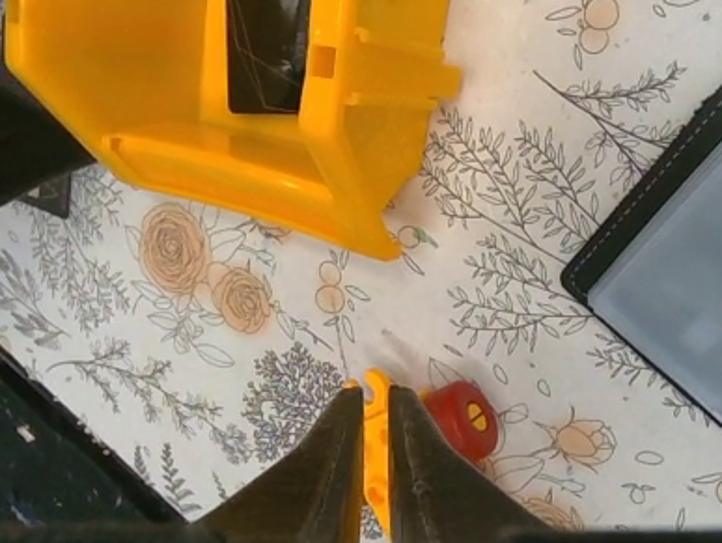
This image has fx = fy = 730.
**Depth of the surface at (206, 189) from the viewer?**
25.7 cm

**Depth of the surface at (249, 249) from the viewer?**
29.6 cm

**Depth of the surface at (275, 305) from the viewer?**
29.4 cm

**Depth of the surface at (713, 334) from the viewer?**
20.4 cm

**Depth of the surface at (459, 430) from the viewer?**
23.2 cm

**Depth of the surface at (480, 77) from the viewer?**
23.7 cm

